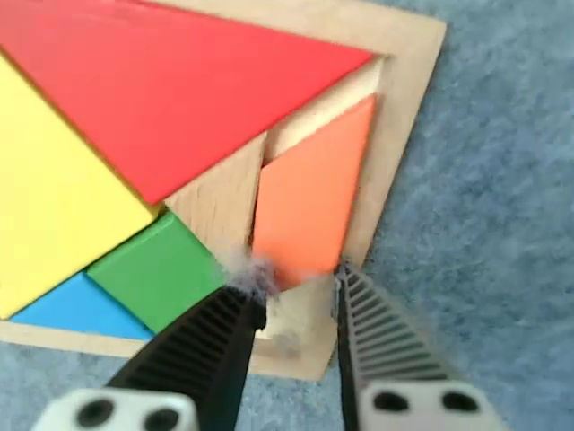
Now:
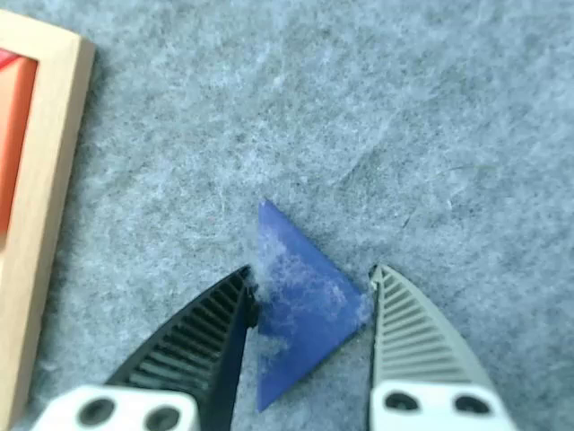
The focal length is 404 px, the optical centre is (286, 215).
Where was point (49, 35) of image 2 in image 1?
[413, 26]
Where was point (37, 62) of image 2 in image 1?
[393, 58]
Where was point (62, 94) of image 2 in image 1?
[418, 93]
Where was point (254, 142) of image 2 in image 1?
out of view
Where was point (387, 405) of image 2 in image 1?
on the gripper
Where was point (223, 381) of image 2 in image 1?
on the gripper
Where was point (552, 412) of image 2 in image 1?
out of view
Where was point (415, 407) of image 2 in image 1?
on the gripper
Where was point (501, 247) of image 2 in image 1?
out of view
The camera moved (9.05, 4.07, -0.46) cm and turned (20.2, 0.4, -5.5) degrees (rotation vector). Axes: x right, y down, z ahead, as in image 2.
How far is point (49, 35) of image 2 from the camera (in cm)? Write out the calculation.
In image 1: (413, 26)
Lens distortion: small
Corrected for the turn = (413, 26) rotated by (-20.2, -0.4, 5.5) degrees = (409, 192)
Shift in x = 409 - 49 = 360 px
Pixels from centre = 409 - 286 = 123 px
Depth = (focal length · move right - pixels from centre · move ahead) / shift = (404 · 9.05 - 123 · (-0.46)) / 360 = (3656.2 - (-56.58)) / 360 = 3712.78 / 360 = 10.3 cm
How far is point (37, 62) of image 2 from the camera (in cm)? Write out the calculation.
In image 1: (393, 58)
Lens distortion: small
Corrected for the turn = (393, 58) rotated by (-20.2, -0.4, 5.5) degrees = (390, 218)
Shift in x = 390 - 37 = 353 px
Pixels from centre = 390 - 286 = 104 px
Depth = (focal length · move right - pixels from centre · move ahead) / shift = (404 · 9.05 - 104 · (-0.46)) / 353 = (3656.2 - (-47.84)) / 353 = 3704.04 / 353 = 10.5 cm
